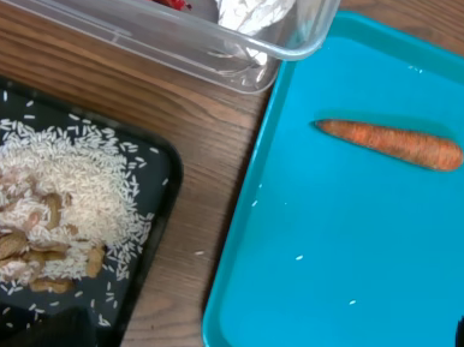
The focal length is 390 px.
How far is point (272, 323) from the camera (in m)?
0.328
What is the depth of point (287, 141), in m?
0.309
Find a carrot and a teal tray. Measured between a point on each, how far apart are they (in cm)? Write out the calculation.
Carrot: pixel (432, 151), depth ~ 30.9 cm
Teal tray: pixel (380, 246), depth ~ 33.8 cm
Difference in the image plane ~ 8.6 cm
Depth difference = 33.8 - 30.9 = 2.9 cm
Total distance = sqrt(difference in the image plane**2 + depth difference**2) = sqrt(8.6**2 + 2.9**2) = 9.1 cm
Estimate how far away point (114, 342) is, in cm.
30.2
